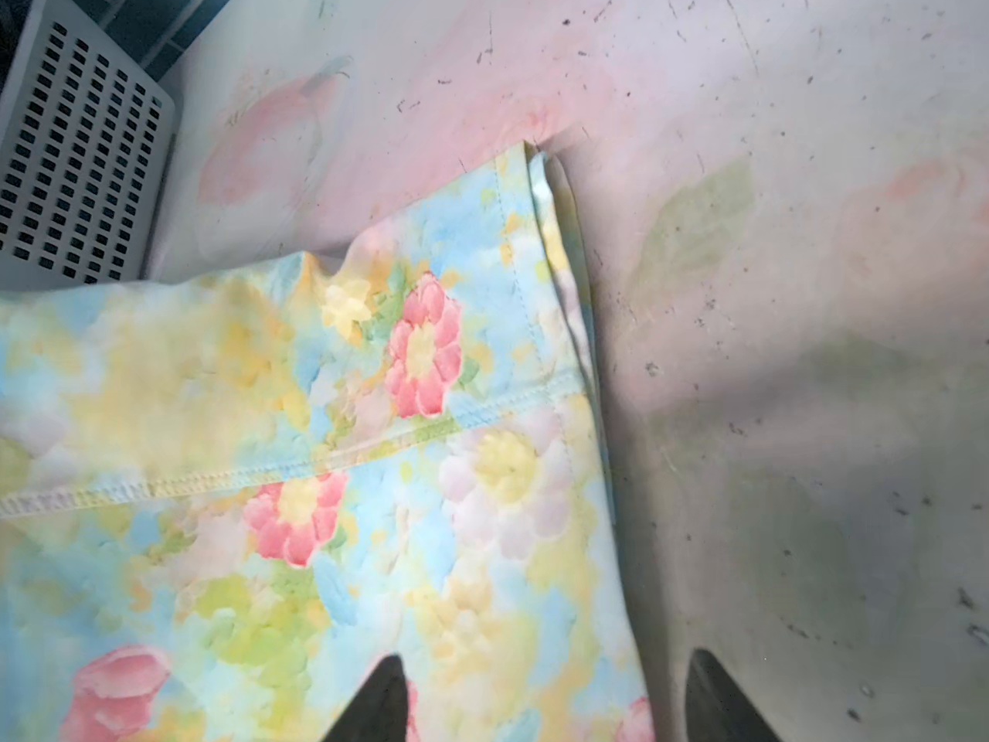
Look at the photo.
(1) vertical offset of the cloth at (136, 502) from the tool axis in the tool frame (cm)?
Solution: 5.2 centimeters down
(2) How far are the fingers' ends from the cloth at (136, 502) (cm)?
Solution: roughly 20.4 centimeters
